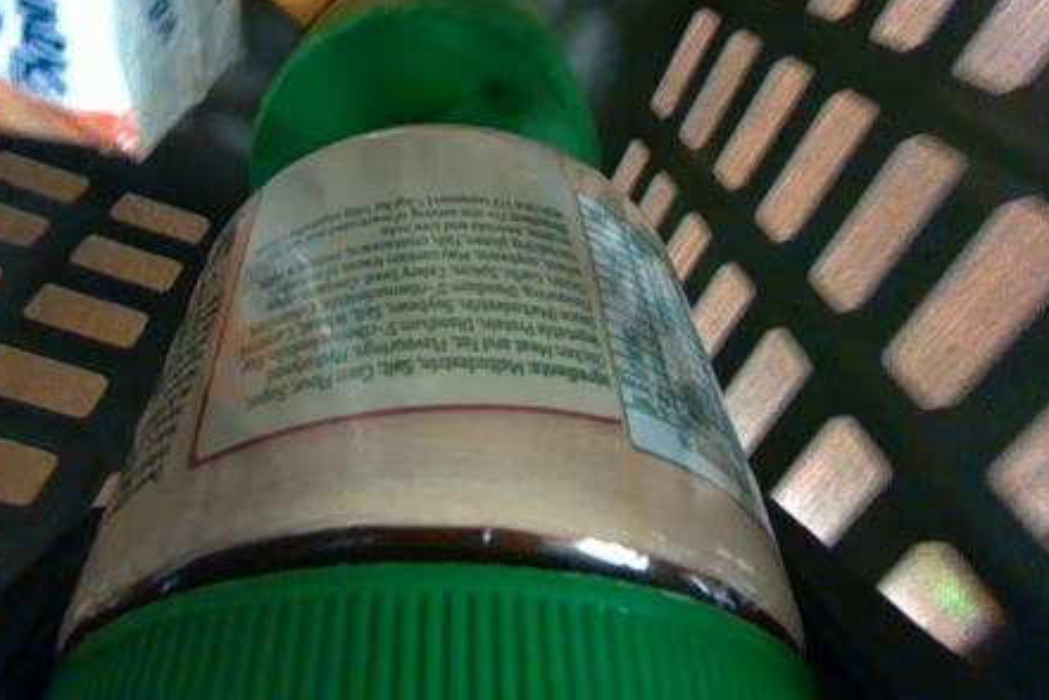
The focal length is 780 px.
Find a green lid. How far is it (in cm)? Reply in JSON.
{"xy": [391, 629], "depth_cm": 5.3}
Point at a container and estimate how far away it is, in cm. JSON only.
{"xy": [438, 463], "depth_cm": 6.2}
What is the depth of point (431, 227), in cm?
8.1
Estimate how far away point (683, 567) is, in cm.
6.3
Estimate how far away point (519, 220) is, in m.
0.08
